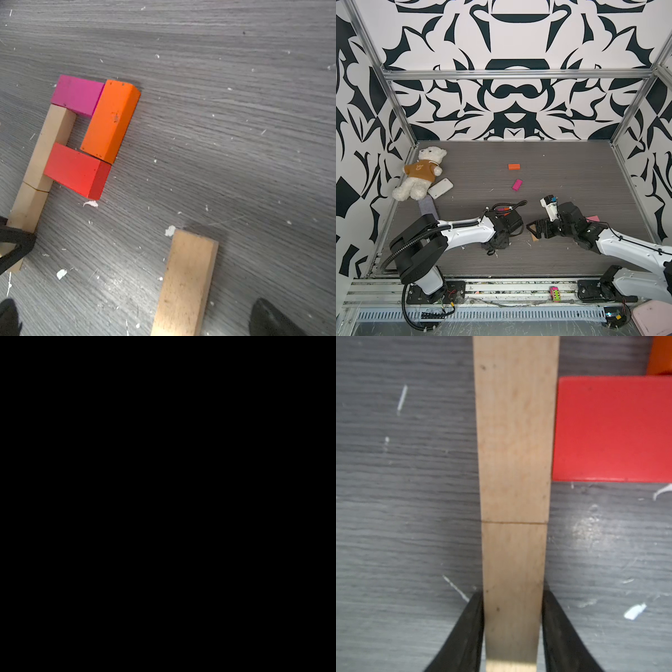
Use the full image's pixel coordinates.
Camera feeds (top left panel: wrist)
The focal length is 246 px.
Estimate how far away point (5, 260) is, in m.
0.206
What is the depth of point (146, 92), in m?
0.201
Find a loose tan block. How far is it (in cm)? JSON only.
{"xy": [184, 301], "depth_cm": 13.8}
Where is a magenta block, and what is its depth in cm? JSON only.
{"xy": [79, 94], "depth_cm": 22.0}
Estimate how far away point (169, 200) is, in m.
0.172
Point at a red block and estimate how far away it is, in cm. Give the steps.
Pixel: (77, 172)
Edges: (69, 188), (84, 153)
Size in pixels = sqrt((84 - 69)**2 + (188 - 153)**2) = 38 px
True size ~ 3.0 cm
Distance from the camera = focal length * true size / size in pixels = 246 * 3.0 / 38 = 19.4 cm
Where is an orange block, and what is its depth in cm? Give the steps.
Pixel: (112, 121)
Edges: (93, 113), (128, 126)
Size in pixels = sqrt((128 - 93)**2 + (126 - 113)**2) = 37 px
True size ~ 3.2 cm
Distance from the camera = focal length * true size / size in pixels = 246 * 3.2 / 37 = 21.3 cm
